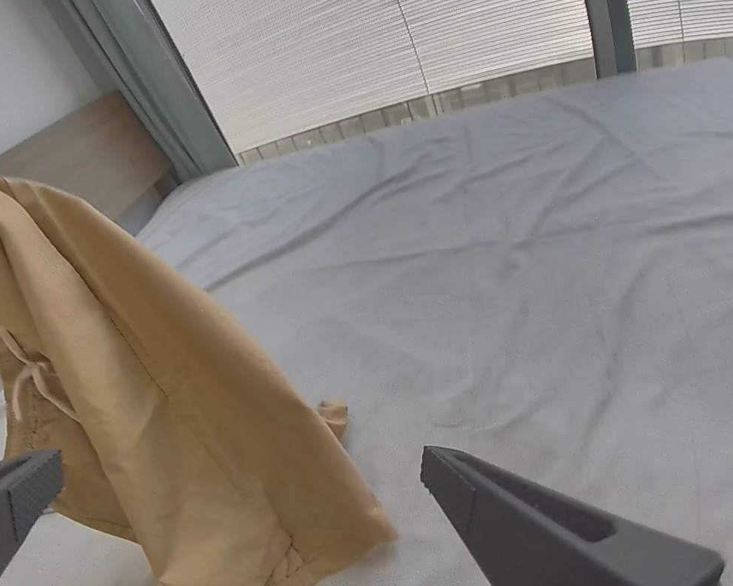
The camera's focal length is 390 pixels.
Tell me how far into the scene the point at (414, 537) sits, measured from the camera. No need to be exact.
about 35 centimetres
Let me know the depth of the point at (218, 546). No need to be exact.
about 30 centimetres
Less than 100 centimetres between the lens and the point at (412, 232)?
yep
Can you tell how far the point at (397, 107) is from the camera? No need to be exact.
about 125 centimetres
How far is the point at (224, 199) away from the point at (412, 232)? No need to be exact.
about 69 centimetres
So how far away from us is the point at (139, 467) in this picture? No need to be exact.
about 25 centimetres
